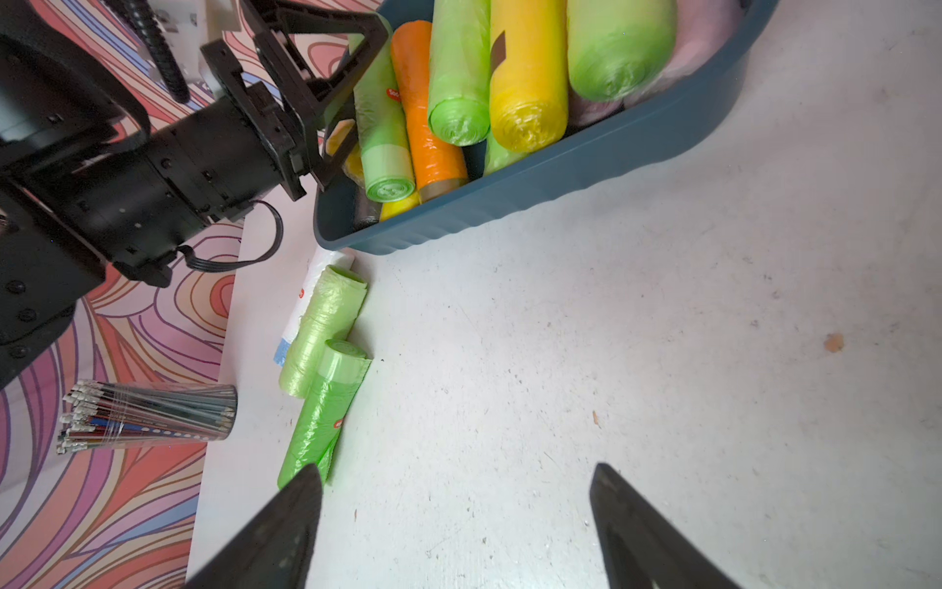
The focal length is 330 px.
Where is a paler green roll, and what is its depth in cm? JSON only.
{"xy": [345, 362], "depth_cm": 32.8}
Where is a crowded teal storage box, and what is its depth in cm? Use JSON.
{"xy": [649, 133], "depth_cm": 16.4}
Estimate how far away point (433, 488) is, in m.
0.266
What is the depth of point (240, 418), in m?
0.528
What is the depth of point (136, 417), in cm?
45.1
